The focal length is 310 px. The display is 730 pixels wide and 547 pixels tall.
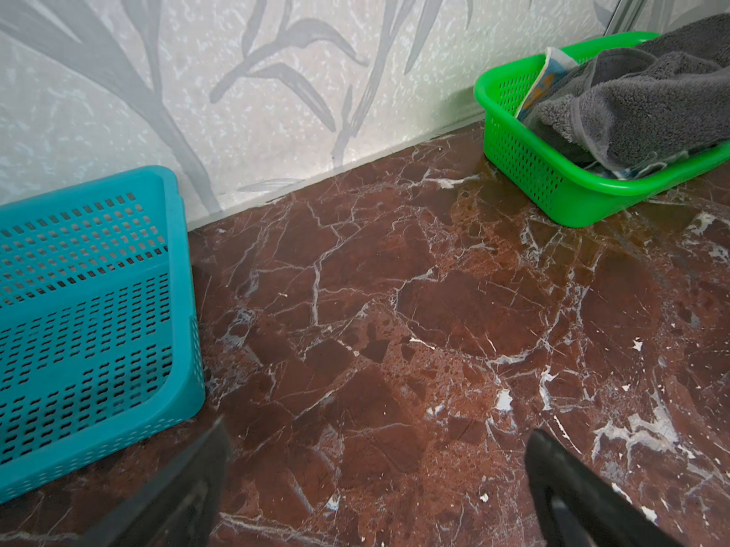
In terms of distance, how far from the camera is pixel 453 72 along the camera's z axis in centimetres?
50.7

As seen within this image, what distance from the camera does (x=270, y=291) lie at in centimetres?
37.2

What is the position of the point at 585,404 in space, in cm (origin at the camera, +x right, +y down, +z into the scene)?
(20.7, 11.4, 28.2)

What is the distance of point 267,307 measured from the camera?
1.181 feet

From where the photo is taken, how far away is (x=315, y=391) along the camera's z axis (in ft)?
1.000

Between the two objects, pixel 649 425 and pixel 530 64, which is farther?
pixel 530 64

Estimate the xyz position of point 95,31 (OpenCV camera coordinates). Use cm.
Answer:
(-25.5, -21.5, 29.9)

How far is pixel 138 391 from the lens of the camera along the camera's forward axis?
0.312 meters

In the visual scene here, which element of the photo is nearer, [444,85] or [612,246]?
[612,246]

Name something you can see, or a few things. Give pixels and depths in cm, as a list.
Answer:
- large dark grey towel (649, 104): 28.1 cm
- empty teal basket (57, 303): 37.3 cm
- blue-and-cream printed towel (555, 62): 43.4 cm
- green basket (545, 180): 37.5 cm

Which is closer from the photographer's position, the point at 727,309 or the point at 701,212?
the point at 727,309

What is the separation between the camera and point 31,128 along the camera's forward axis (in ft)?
1.064

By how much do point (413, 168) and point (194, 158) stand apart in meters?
0.309

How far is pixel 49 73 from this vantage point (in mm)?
303

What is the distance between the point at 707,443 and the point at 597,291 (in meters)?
0.150

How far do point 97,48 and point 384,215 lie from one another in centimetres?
33.8

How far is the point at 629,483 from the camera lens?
24.7cm

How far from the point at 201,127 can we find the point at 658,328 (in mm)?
570
